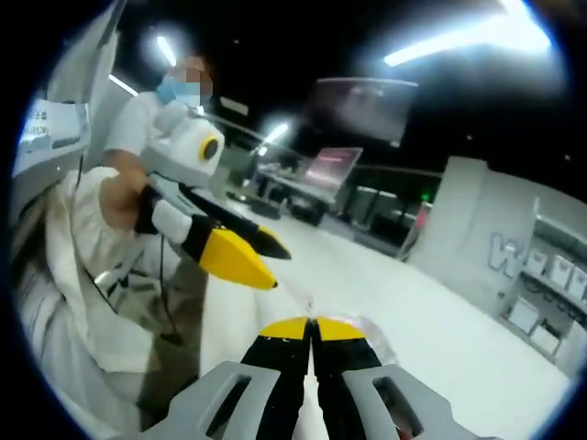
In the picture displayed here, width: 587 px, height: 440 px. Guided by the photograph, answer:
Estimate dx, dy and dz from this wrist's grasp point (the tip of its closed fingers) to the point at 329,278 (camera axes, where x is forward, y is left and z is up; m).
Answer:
(0.187, -0.030, -0.028)

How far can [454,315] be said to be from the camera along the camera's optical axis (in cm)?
39.1

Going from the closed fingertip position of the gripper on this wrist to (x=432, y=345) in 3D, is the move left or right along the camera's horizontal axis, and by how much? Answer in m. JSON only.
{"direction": "right", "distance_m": 0.171}

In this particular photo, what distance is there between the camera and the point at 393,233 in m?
3.184

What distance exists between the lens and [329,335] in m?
0.085

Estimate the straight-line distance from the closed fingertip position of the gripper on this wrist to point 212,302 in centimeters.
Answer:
8.6

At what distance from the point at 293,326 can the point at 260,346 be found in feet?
0.081

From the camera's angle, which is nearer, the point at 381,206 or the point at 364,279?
the point at 364,279

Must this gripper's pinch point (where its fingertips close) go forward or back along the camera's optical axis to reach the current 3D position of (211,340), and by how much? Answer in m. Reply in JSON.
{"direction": "back", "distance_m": 0.028}

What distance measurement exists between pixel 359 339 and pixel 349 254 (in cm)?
52.5

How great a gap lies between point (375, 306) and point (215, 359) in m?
0.248

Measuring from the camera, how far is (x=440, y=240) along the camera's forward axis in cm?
226.7

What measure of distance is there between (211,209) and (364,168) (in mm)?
4247

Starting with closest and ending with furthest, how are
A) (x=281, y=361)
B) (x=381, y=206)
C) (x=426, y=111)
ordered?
(x=281, y=361) < (x=426, y=111) < (x=381, y=206)

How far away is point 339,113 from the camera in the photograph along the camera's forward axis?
0.779 metres

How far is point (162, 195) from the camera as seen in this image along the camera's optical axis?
11.3cm

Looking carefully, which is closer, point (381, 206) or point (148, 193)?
point (148, 193)

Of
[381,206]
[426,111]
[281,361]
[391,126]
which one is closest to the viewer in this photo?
[281,361]

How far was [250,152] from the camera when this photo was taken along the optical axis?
3.745m

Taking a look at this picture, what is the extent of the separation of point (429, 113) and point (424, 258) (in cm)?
214.2

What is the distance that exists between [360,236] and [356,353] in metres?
2.442

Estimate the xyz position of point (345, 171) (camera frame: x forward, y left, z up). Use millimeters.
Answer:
(727, -156, 218)

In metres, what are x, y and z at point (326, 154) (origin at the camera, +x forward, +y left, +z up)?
(0.919, -0.104, 0.365)

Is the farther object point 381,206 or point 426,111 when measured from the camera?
point 381,206

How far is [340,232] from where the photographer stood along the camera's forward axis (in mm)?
2474

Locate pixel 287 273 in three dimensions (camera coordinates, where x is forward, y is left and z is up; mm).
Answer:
(260, 24, -62)

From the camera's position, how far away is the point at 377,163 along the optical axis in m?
3.746
